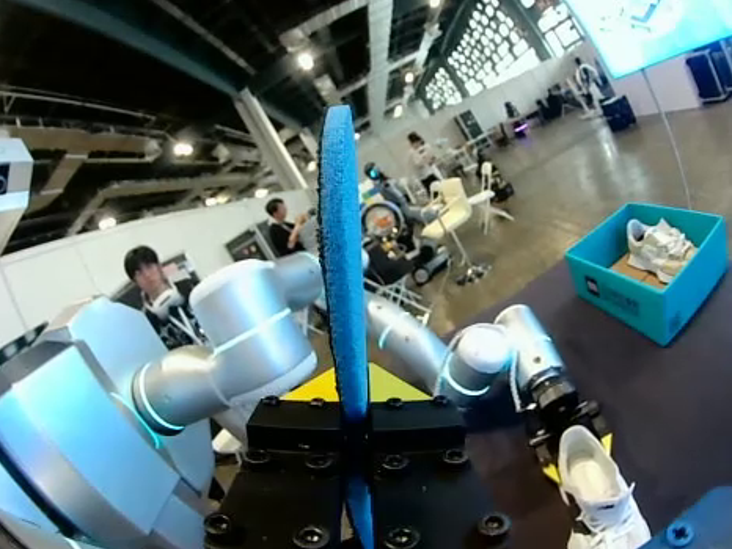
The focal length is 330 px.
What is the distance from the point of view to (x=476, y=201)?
3.870 m

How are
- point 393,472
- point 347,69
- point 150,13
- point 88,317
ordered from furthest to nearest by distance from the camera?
1. point 347,69
2. point 150,13
3. point 88,317
4. point 393,472

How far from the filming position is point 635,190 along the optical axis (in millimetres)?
2430

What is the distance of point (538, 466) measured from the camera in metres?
0.463

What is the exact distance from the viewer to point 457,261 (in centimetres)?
362.0

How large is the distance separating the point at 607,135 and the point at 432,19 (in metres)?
4.671

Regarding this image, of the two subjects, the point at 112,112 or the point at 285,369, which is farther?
the point at 112,112

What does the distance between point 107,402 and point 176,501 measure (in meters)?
0.188

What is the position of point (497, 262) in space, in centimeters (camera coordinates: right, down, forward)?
(131.4, -10.0, 313.7)

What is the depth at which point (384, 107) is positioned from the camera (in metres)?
6.795

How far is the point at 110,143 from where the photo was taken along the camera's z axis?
3.701 meters

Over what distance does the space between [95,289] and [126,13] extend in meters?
3.222

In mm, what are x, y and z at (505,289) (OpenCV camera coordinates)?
(1167, 142, 2615)

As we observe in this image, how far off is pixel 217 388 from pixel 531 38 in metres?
8.328

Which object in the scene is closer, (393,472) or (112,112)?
(393,472)

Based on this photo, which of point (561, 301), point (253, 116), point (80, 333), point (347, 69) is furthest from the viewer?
point (347, 69)

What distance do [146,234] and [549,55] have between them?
835.1 centimetres

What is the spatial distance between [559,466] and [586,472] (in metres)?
0.045

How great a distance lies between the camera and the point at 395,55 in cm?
650.1

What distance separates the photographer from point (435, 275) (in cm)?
376.6

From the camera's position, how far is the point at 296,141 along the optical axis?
282.36 inches

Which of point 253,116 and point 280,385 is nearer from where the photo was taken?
point 280,385

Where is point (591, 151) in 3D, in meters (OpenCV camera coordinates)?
(3.580, -1.843, 4.062)
